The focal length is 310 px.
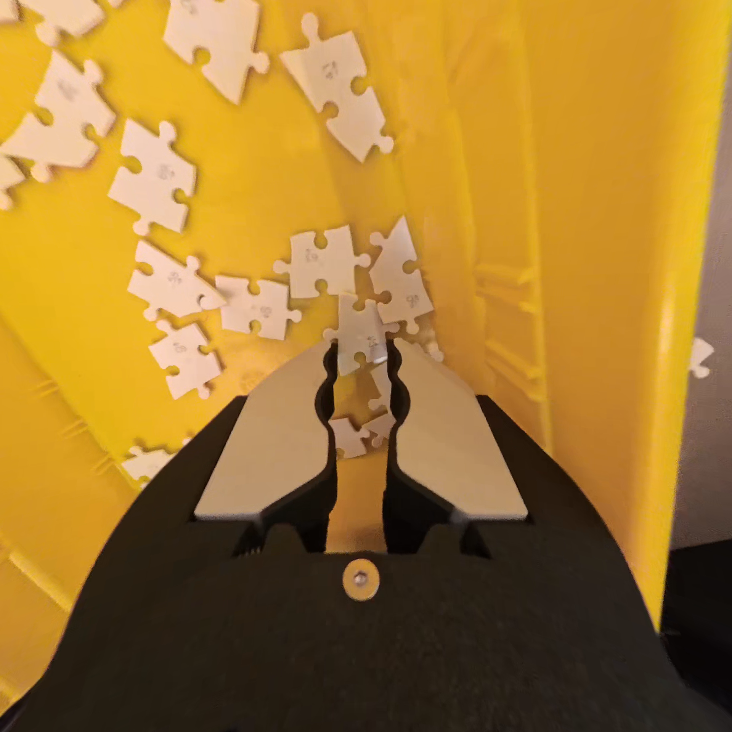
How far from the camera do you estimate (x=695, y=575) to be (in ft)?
0.845

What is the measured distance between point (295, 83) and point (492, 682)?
0.530ft

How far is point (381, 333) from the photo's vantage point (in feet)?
0.468

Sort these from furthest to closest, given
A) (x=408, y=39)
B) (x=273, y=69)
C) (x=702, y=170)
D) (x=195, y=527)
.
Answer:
(x=273, y=69), (x=408, y=39), (x=195, y=527), (x=702, y=170)

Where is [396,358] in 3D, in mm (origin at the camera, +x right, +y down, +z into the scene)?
(11, -3, 114)

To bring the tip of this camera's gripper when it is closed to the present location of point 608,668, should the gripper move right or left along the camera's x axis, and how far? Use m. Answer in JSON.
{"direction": "right", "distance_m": 0.033}

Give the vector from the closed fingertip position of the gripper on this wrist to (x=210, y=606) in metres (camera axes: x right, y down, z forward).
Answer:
(-0.022, 0.046, -0.097)

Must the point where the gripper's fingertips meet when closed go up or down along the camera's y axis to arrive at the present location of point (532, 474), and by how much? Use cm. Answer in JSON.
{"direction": "down", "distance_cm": 3.4}

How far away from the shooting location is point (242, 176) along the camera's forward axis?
11.8cm

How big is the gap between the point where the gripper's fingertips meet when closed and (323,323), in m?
0.021

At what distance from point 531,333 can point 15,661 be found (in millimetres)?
212

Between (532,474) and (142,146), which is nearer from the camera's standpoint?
(532,474)

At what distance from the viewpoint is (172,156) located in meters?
0.112

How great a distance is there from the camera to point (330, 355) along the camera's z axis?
11.5 centimetres

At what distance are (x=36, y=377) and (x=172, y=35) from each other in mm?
150

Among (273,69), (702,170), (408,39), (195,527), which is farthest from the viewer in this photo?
(273,69)

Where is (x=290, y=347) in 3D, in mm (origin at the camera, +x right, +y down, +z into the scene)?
(-36, -9, 145)

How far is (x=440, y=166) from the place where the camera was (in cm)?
8.8

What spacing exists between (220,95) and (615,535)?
0.566ft

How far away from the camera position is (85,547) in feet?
0.477

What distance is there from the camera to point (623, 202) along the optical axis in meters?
0.042

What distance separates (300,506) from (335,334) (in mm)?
88

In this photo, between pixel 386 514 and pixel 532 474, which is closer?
pixel 532 474

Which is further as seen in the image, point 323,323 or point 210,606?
point 323,323

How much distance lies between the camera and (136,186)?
116 millimetres

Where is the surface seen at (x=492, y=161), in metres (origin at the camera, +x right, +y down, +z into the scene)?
(0.027, -0.044, 0.066)

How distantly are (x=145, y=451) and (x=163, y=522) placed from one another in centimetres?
12.9
